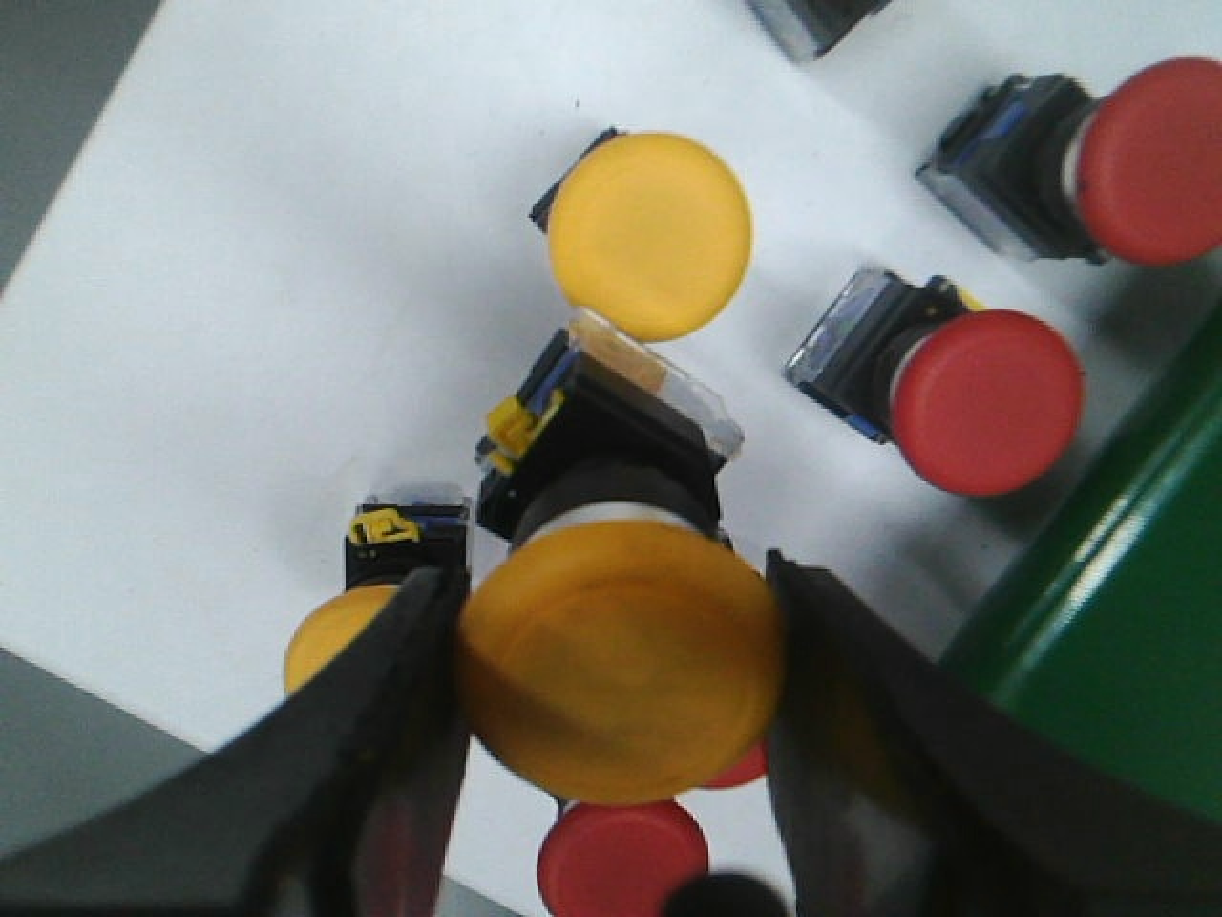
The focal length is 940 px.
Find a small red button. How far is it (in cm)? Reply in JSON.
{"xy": [621, 860], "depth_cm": 20.4}
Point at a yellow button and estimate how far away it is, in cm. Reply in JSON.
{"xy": [617, 660], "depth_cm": 10.5}
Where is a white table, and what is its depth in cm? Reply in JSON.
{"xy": [249, 342], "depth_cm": 24.8}
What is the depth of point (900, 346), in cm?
20.7
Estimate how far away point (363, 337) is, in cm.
25.0
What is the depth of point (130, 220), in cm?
23.8
